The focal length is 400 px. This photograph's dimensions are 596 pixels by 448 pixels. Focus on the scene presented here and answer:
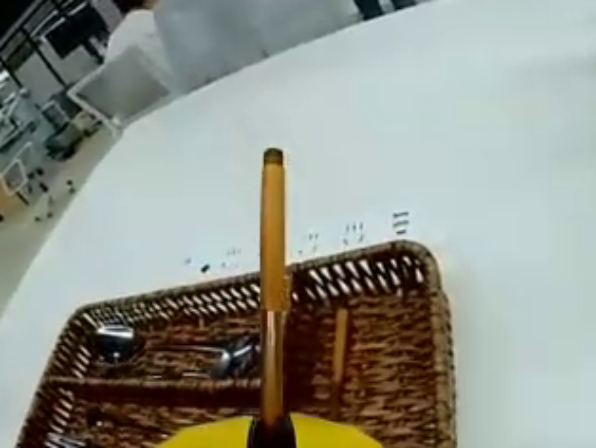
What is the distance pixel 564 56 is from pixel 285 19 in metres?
0.616

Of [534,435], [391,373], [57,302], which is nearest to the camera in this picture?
[534,435]

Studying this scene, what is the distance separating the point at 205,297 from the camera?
31.2 centimetres

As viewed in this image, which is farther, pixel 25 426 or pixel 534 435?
pixel 25 426

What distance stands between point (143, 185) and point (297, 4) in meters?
0.523

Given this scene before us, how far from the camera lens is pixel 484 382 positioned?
0.208 metres

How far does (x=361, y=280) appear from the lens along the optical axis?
27.6 cm

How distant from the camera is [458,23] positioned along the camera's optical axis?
0.568m

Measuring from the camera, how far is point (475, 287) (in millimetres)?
257

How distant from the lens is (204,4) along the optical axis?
826 mm

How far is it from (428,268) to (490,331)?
64 mm

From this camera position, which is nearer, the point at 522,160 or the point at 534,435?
the point at 534,435

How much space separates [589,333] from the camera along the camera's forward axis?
0.192 metres

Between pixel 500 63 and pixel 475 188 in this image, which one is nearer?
pixel 475 188

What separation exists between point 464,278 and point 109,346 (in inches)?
12.64

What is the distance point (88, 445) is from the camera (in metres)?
0.281

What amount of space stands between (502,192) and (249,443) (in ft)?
0.955

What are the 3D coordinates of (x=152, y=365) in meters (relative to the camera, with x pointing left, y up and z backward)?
(0.128, -0.126, -0.325)

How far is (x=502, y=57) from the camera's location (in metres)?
0.442

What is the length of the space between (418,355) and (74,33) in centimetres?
391.6

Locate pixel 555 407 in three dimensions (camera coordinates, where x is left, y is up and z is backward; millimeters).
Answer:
(-148, -100, -175)

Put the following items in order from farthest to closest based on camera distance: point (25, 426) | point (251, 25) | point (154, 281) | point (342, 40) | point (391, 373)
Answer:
point (251, 25) → point (342, 40) → point (154, 281) → point (25, 426) → point (391, 373)

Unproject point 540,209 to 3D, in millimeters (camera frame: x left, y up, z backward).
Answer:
(-189, 13, -272)
